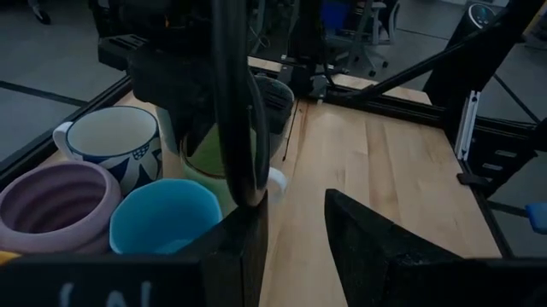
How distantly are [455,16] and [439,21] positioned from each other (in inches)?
29.30

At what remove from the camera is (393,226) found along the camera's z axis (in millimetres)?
74

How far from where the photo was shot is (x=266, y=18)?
10.385 feet

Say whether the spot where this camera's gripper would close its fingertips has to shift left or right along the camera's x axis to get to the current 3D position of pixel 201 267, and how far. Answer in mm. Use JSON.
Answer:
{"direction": "left", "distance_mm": 20}

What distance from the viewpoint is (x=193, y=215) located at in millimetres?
268

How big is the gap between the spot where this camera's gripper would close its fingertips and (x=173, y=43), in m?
0.158

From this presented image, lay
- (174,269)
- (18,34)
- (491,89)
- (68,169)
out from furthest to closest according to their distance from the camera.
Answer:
(491,89), (18,34), (68,169), (174,269)

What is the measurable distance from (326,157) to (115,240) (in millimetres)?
389

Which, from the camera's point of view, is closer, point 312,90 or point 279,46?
point 312,90

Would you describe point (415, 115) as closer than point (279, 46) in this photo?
Yes

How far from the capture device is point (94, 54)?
8.062 feet

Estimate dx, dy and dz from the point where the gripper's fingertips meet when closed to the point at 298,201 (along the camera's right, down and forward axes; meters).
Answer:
(0.026, 0.053, 0.328)

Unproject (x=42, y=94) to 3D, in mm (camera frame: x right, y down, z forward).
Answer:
(-1662, -442, 1951)

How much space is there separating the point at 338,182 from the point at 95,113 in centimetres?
36.6

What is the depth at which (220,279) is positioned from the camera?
0.144 ft

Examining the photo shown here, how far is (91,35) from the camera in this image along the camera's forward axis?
8.984 ft

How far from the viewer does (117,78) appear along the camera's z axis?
2.234 meters

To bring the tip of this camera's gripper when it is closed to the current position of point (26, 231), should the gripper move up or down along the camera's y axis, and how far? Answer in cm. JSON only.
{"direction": "down", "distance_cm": 4.2}

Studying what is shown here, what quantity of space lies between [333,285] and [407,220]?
178 millimetres

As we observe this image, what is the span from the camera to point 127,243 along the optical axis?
0.228 m

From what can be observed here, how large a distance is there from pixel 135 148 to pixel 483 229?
52.3 cm

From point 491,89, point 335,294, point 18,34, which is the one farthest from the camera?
point 491,89

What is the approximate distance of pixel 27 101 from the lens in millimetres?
1871

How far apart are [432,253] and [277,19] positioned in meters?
3.674

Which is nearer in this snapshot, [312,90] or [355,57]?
[312,90]

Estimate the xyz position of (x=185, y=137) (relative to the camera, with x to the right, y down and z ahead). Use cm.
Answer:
(-9.3, -1.9, 28.6)

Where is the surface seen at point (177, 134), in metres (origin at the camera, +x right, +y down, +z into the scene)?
(-0.103, -0.023, 0.291)
